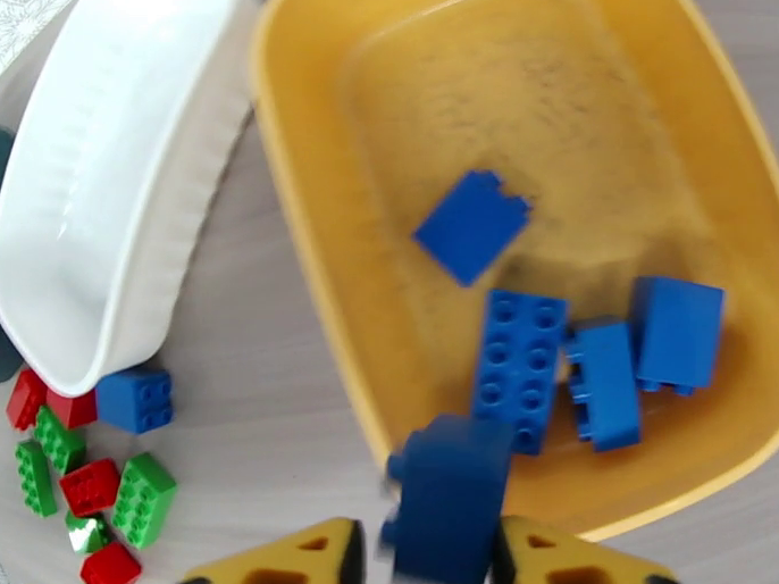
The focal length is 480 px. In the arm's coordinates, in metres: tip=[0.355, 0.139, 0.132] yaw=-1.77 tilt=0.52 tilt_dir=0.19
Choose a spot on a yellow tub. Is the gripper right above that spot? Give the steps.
Yellow tub: at (569, 72)
Going straight down, the gripper lands at: (446, 538)
Offset right in the picture ≈ 0.036 m
Offset up in the picture ≈ 0.153 m
Picture right, in the arm's axes = (cos(yaw), sin(yaw)) = (cos(-1.77), sin(-1.77)) = (-0.198, -0.980)
Picture up, in the arm's axes = (-sin(yaw), cos(yaw)) = (0.980, -0.198)
Move = offset right · picture right + offset up · picture up = 0.036 · (-0.198, -0.980) + 0.153 · (0.980, -0.198) = (0.143, -0.066) m
New position = tip + move = (0.355, 0.139) + (0.143, -0.066) = (0.498, 0.073) m
Length of the move = √(0.143² + (-0.066)²) = 0.157 m
Lined up (within 0.02 m)? 0.157 ≥ 0.02, so no
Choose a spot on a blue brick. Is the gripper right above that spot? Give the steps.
Blue brick: at (525, 324)
Going straight down, the gripper lands at: (446, 538)
Offset right in the picture ≈ 0.011 m
Offset up in the picture ≈ 0.040 m
Picture right, in the arm's axes = (cos(yaw), sin(yaw)) = (cos(-1.77), sin(-1.77)) = (-0.198, -0.980)
Picture up, in the arm's axes = (-sin(yaw), cos(yaw)) = (0.980, -0.198)
Move = offset right · picture right + offset up · picture up = 0.011 · (-0.198, -0.980) + 0.040 · (0.980, -0.198) = (0.037, -0.019) m
New position = tip + move = (0.355, 0.139) + (0.037, -0.019) = (0.392, 0.120) m
Length of the move = √(0.037² + (-0.019)²) = 0.042 m
Lined up (within 0.02 m)? 0.042 ≥ 0.02, so no
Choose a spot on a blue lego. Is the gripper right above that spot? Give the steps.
Blue lego: at (477, 220)
Going straight down, the gripper lands at: (446, 538)
Offset right in the picture ≈ -0.007 m (measured in the arm's xy plane; from this camera angle, the point appears right of the landing spot)
Offset up in the picture ≈ 0.081 m
Picture right, in the arm's axes = (cos(yaw), sin(yaw)) = (cos(-1.77), sin(-1.77)) = (-0.198, -0.980)
Picture up, in the arm's axes = (-sin(yaw), cos(yaw)) = (0.980, -0.198)
Move = offset right · picture right + offset up · picture up = -0.007 · (-0.198, -0.980) + 0.081 · (0.980, -0.198) = (0.081, -0.009) m
New position = tip + move = (0.355, 0.139) + (0.081, -0.009) = (0.436, 0.130) m
Length of the move = √(0.081² + (-0.009)²) = 0.081 m
Lined up (within 0.02 m)? 0.081 ≥ 0.02, so no
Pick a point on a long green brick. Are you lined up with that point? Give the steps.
Long green brick: at (147, 494)
Going straight down, the gripper lands at: (446, 538)
Offset right in the picture ≈ -0.201 m
Offset up in the picture ≈ -0.064 m (measured in the arm's xy plane; from this camera angle, the point appears above the landing spot)
Picture right, in the arm's axes = (cos(yaw), sin(yaw)) = (cos(-1.77), sin(-1.77)) = (-0.198, -0.980)
Picture up, in the arm's axes = (-sin(yaw), cos(yaw)) = (0.980, -0.198)
Move = offset right · picture right + offset up · picture up = -0.201 · (-0.198, -0.980) + (-0.064) · (0.980, -0.198) = (-0.023, 0.210) m
New position = tip + move = (0.355, 0.139) + (-0.023, 0.210) = (0.332, 0.349) m
Length of the move = √((-0.023)² + 0.210²) = 0.211 m
Lined up (within 0.02 m)? 0.211 ≥ 0.02, so no
